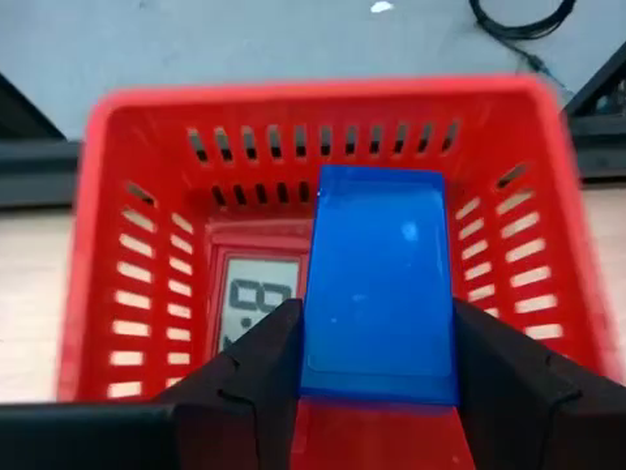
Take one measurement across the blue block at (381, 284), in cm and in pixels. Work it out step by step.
Real size ≈ 3.3 cm
Edges: (307, 282), (450, 287)
Apparent size = sqrt((450 - 307)^2 + (287 - 282)^2) = 143 px
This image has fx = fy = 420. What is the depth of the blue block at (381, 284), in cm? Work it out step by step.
Depth = focal length * real size / apparent size = 420 * 3.3 / 143 = 9.7 cm
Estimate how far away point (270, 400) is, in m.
0.072
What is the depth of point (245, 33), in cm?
115.2
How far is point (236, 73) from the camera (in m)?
1.113
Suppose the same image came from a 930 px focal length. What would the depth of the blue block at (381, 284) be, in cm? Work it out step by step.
Depth = focal length * real size / apparent size = 930 * 3.3 / 143 = 21.5 cm
